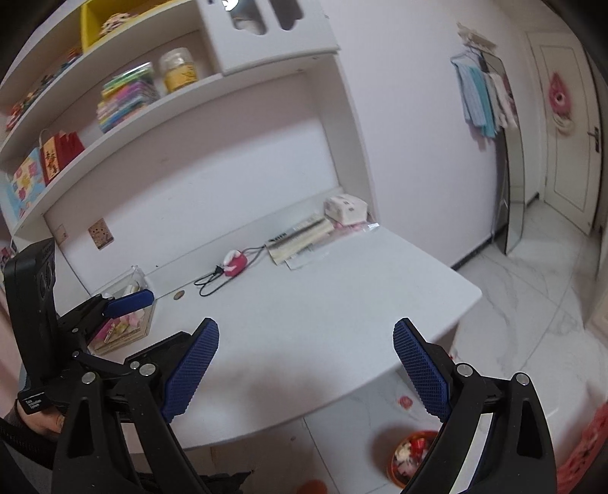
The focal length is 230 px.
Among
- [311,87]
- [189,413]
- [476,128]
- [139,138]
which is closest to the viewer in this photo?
[189,413]

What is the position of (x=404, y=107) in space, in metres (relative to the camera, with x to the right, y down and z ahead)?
(0.425, -0.627, 0.765)

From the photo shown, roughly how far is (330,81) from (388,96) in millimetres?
370

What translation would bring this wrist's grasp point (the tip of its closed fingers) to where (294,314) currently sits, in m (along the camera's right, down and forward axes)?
(-0.020, 0.089, 0.379)

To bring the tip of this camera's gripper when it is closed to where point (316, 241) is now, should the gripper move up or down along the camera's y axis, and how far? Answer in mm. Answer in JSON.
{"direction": "up", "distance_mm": 86}

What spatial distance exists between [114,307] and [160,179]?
59.2cm

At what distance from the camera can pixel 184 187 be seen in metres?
0.647

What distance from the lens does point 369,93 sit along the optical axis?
0.702 metres

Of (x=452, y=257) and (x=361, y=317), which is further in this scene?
(x=452, y=257)

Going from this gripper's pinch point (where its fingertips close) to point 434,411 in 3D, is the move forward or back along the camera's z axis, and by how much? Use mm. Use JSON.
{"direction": "back", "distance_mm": 63}

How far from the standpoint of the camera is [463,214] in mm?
1162

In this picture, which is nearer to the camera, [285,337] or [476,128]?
[285,337]

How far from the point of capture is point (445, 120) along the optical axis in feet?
2.782

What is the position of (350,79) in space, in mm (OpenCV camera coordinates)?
(171, -644, 659)

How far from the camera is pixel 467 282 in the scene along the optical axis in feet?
1.338

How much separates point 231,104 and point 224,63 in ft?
0.775

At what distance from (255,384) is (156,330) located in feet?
1.384

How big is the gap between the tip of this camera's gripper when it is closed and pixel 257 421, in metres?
0.311

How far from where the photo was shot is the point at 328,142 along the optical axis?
2.405 ft

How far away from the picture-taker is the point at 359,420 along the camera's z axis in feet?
2.747

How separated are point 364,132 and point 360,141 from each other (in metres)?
0.274

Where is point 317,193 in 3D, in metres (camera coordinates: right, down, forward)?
(0.052, -0.224, 0.807)

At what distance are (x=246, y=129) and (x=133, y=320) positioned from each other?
68.0 centimetres

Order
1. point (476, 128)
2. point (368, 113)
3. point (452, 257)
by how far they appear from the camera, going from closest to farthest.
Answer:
point (368, 113) → point (476, 128) → point (452, 257)

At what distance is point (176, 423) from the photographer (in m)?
0.326

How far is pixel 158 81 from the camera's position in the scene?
44.7 centimetres

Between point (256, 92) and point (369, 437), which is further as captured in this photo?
point (369, 437)
